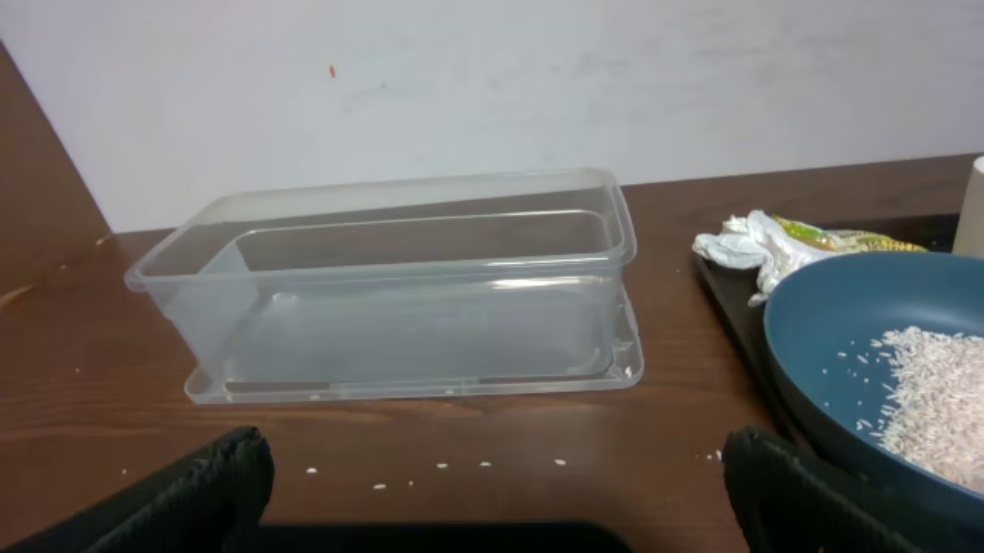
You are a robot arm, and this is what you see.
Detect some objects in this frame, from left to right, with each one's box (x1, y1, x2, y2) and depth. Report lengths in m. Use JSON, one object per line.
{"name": "clear plastic container", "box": [126, 171, 643, 402], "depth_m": 0.292}
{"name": "clear plastic lid", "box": [126, 169, 637, 290], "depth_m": 0.357}
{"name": "crumpled plastic bag", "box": [693, 210, 839, 306], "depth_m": 0.385}
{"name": "black tray", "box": [693, 214, 959, 449], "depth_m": 0.394}
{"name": "blue bowl", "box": [764, 252, 984, 528], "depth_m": 0.330}
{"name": "white rice grain", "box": [879, 327, 984, 493], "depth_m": 0.265}

